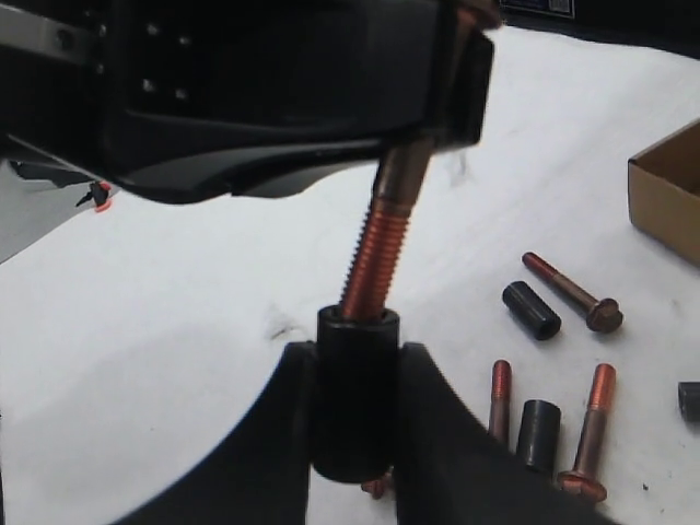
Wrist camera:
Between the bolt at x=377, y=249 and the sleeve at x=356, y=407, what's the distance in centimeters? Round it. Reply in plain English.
About 3 centimetres, straight-line.
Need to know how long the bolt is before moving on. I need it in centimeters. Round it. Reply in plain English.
Best guess, 4 centimetres.
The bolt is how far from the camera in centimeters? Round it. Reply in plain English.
Approximately 10 centimetres.
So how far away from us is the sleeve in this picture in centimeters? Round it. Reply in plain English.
About 10 centimetres from the camera.
